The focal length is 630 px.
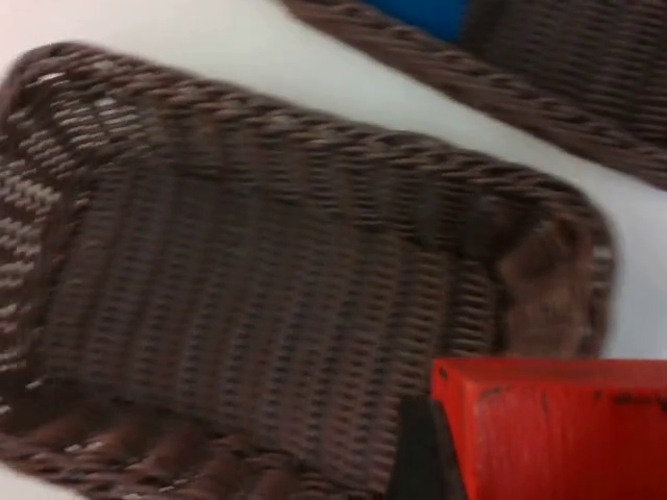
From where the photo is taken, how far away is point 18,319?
317 mm

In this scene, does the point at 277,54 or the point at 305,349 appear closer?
the point at 305,349

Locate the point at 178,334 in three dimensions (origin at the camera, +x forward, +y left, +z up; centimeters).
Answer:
(31.8, 7.7, -3.3)

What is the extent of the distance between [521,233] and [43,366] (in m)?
0.240

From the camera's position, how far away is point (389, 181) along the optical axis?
29.2 cm

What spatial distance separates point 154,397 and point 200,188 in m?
0.109

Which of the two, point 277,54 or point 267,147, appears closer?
point 267,147

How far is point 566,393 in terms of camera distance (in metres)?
0.086

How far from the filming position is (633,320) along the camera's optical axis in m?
0.316

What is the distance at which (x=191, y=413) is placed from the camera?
12.15 inches

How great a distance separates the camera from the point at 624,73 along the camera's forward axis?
1.080 feet

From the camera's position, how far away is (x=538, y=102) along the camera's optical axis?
10.92 inches

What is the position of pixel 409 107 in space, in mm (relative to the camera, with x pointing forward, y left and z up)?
(352, -42, 89)

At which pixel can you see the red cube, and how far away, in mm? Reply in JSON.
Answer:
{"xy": [562, 427], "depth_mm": 85}

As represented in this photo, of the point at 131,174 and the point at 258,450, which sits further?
the point at 131,174

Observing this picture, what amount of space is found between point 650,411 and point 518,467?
19 mm

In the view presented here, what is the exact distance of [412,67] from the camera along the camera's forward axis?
0.971 ft

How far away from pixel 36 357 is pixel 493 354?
0.224 meters
